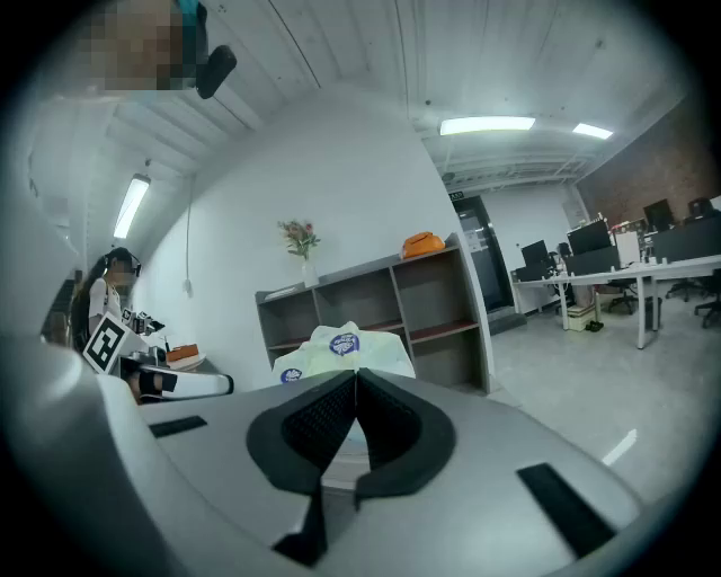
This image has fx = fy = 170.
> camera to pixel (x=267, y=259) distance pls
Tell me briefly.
The range from the camera to pixel (x=267, y=259) is 87.0 cm.
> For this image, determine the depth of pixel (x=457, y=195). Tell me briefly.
Seen from the camera, pixel (x=457, y=195) lies at a depth of 273.4 cm.
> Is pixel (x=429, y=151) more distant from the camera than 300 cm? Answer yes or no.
No.
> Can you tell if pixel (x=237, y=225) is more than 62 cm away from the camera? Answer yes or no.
Yes.
